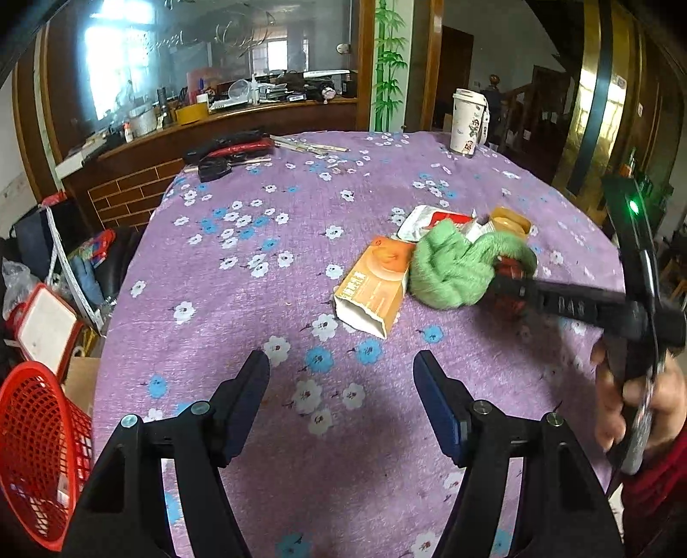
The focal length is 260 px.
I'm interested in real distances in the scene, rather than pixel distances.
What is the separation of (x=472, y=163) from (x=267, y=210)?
0.511 metres

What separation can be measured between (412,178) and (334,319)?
0.343m

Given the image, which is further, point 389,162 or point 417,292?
point 389,162

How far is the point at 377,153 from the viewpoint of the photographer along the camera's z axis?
54.5 cm

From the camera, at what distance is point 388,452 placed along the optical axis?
0.153 metres

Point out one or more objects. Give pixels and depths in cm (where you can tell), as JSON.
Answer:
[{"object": "large glass panel", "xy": [180, 55]}, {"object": "curved wooden counter", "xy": [266, 119], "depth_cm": 67.3}, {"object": "dark wooden door", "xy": [457, 73], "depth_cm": 304.8}, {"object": "table", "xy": [240, 300], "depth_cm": 24.1}]

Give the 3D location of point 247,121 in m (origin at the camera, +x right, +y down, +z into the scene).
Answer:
(-0.289, -0.500, 0.656)

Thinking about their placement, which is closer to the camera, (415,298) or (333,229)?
(415,298)

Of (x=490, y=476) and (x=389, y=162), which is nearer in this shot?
(x=490, y=476)

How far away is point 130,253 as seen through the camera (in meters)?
0.723

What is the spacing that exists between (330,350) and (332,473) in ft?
0.324

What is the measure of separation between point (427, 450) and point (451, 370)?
0.232 feet

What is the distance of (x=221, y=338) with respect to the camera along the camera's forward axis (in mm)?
211

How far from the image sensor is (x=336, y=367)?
0.654 ft

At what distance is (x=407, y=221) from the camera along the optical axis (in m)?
0.329

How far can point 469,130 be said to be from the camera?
21.08 inches

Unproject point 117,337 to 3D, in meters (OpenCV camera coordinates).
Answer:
(-0.233, 0.053, 0.197)

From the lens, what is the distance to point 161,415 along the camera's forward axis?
0.508ft
